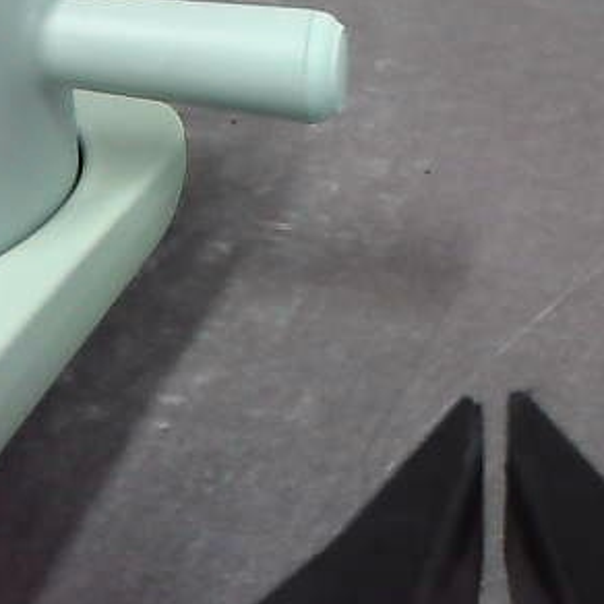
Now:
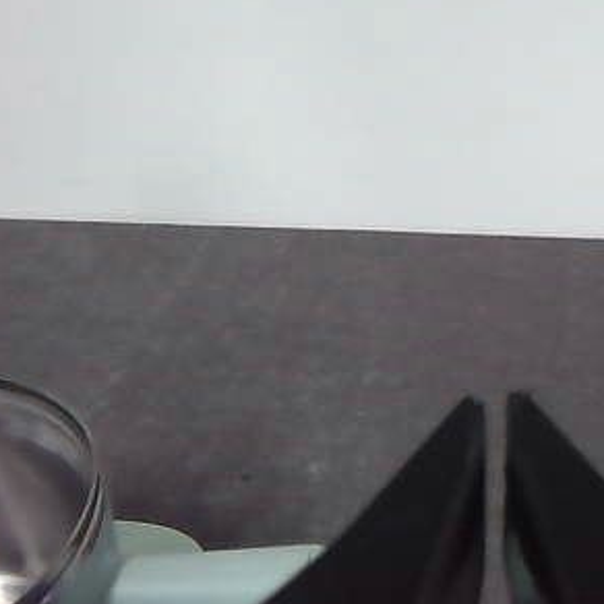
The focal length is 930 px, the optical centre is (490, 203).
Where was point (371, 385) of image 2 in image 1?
[383, 70]
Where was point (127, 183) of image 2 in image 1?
out of view
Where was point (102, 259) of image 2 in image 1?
out of view
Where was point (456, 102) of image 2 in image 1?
out of view
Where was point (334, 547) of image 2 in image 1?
on the gripper
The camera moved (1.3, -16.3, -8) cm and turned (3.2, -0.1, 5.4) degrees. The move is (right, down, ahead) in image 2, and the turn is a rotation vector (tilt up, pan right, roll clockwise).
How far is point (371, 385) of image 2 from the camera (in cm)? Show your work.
Match in image 1: (383, 70)
Lens distortion: small
Without the rotation = (383, 70) rotated by (-3.2, 0.1, -5.4) degrees = (376, 133)
Disparity in y = 133 − 385 = -252 px
Pixels from centre = 133 − 203 = -70 px
Depth = (focal length × move down − pixels from centre × move ahead) ÷ disparity = (930 × (-16.3) − (-70) × (-8)) ÷ (-252) = (-15159 − 560) ÷ (-252) = -15719 ÷ (-252) = 62.4 cm
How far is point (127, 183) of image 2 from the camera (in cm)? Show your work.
Match in image 1: out of view, so can't triangulate
Estimated depth ≈ 80.5 cm
